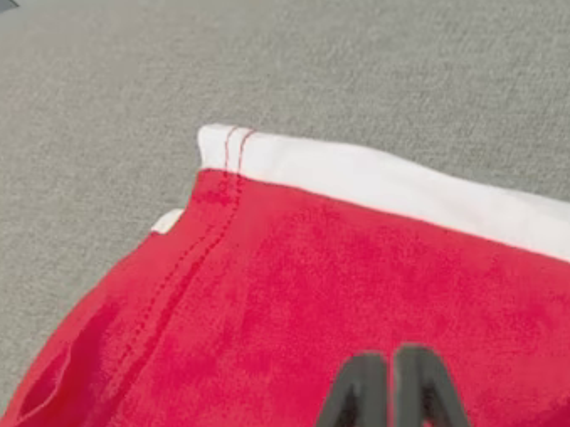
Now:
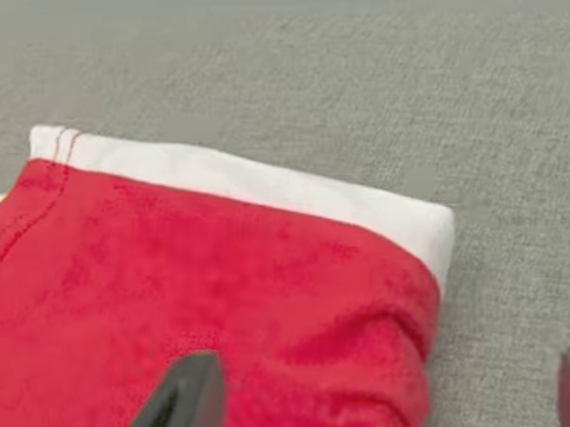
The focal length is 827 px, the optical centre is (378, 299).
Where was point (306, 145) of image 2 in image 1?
[494, 126]
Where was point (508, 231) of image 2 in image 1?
out of view
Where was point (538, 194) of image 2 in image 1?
out of view
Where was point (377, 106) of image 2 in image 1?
out of view
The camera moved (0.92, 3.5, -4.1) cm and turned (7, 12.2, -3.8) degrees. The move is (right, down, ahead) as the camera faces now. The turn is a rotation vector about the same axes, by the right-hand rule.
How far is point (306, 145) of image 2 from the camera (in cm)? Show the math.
In image 1: (494, 126)
Lens distortion: small
Corrected for the turn = (494, 126) rotated by (-7, -12.2, 3.8) degrees = (324, 233)
Parallax in y = 233 - 145 = 88 px
Pixels from centre = 233 - 299 = -66 px
Depth = (focal length × move down - pixels from centre × move ahead) / parallax = (827 × 3.5 - (-66) × (-4.1)) / 88 = (2894.5 - 270.6) / 88 = 2623.9 / 88 = 29.8 cm
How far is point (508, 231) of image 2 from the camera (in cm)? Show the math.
In image 1: out of view, so can't triangulate
Estimated depth ≈ 24.8 cm
